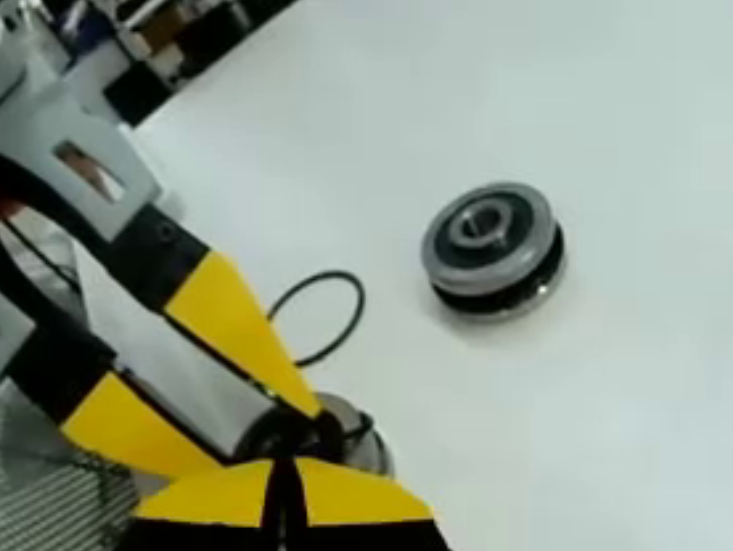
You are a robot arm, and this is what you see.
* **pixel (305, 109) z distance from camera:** 35.2 centimetres.
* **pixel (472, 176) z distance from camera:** 21.5 centimetres.
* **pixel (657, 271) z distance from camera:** 14.3 centimetres.
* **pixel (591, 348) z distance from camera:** 14.0 centimetres.
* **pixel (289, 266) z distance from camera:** 23.4 centimetres.
